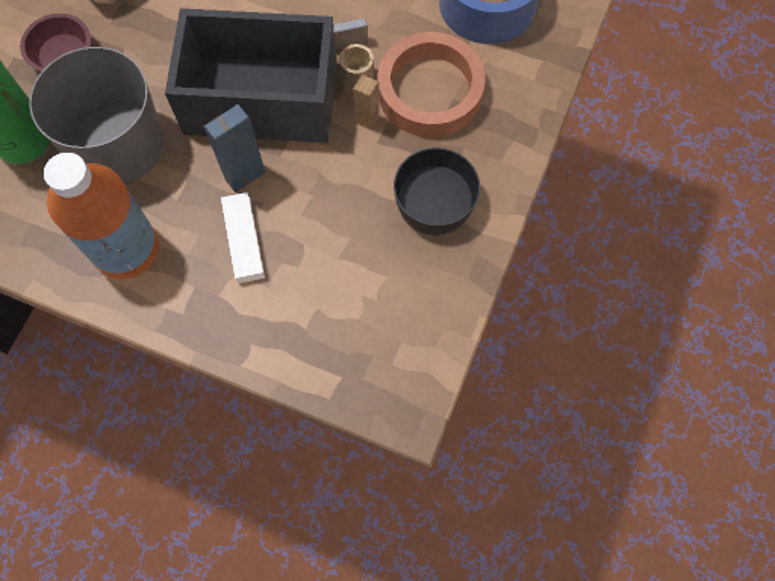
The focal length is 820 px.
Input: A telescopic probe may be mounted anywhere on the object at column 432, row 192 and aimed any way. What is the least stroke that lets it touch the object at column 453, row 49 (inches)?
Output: about 1.1 inches
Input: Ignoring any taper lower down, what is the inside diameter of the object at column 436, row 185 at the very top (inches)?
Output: about 2.9 inches
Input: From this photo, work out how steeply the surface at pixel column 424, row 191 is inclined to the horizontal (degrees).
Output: about 0°
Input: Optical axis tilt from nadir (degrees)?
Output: about 19°
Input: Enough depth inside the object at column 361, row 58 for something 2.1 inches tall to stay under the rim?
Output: no
